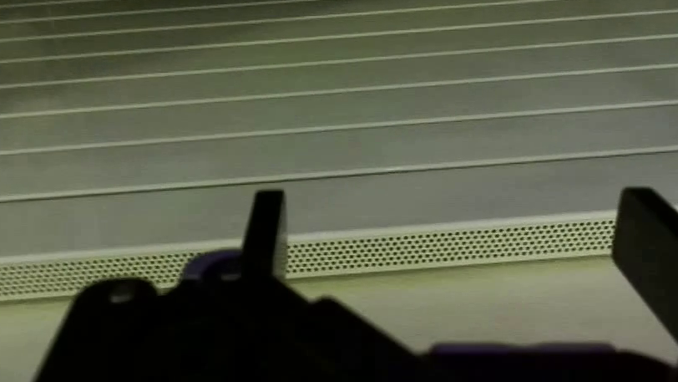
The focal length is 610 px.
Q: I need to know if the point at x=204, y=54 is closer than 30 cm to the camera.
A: No.
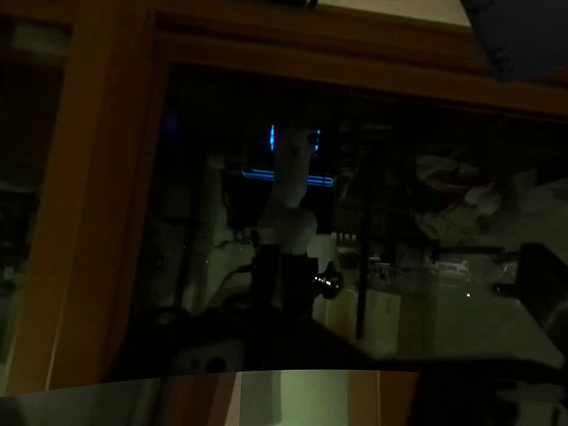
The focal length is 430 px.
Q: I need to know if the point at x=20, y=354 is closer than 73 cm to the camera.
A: Yes.
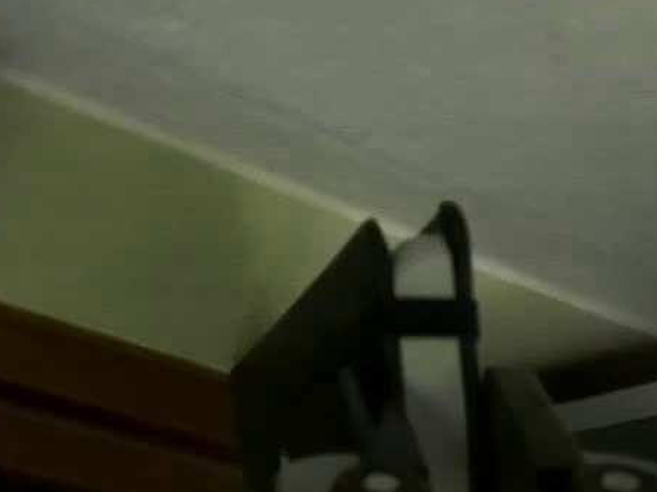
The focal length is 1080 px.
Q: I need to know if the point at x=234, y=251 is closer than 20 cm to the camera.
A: No.
